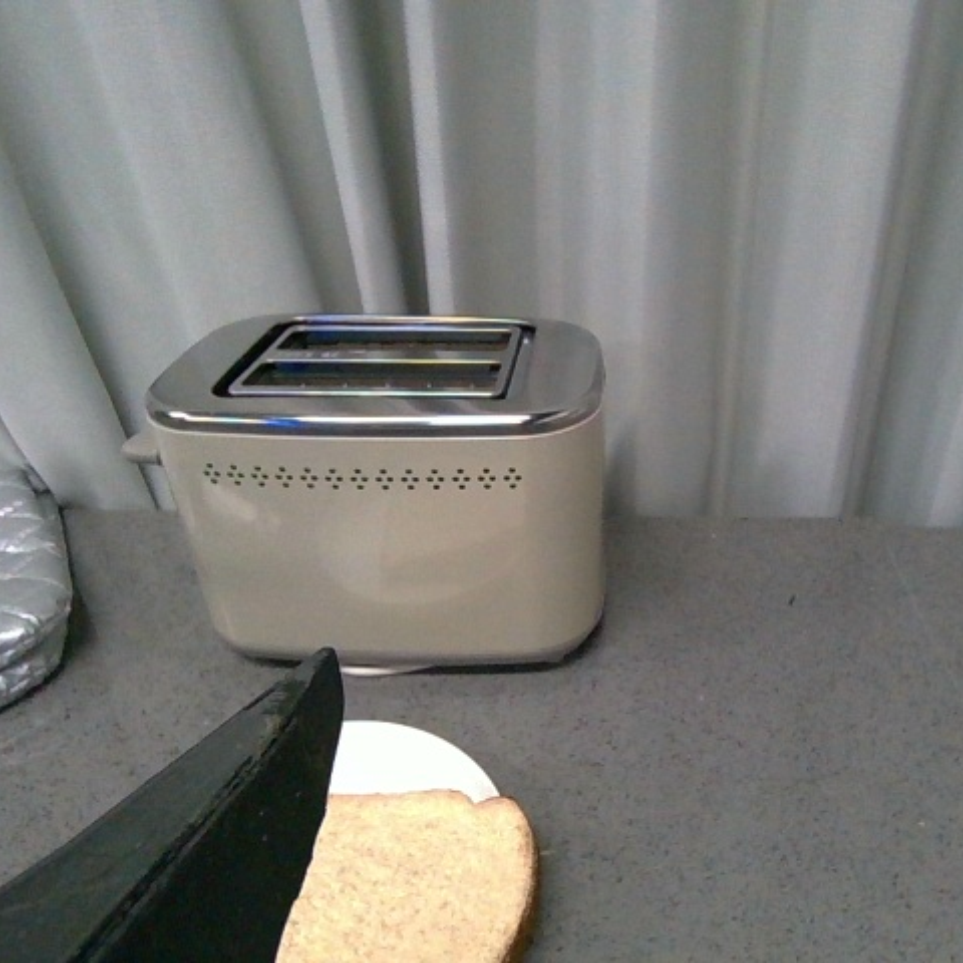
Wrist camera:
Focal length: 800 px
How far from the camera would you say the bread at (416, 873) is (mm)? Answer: About 361 mm
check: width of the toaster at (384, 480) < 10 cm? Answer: No
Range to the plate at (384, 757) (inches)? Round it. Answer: About 17 in
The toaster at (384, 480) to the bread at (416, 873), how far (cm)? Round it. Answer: About 19 cm
